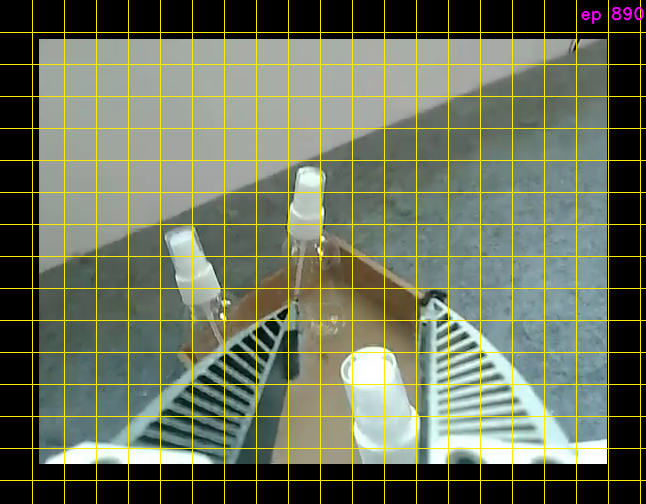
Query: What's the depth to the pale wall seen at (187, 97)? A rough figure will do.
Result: 44 cm
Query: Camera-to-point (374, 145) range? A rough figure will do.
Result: 55 cm
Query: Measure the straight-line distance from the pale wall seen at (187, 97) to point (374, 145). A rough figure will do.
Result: 22 cm
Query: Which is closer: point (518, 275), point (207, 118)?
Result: point (518, 275)
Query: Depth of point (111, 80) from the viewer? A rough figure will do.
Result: 40 cm
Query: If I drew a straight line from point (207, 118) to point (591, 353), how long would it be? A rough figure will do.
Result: 38 cm
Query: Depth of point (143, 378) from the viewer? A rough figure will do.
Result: 38 cm
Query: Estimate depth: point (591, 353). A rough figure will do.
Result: 34 cm
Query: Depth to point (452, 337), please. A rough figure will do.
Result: 11 cm
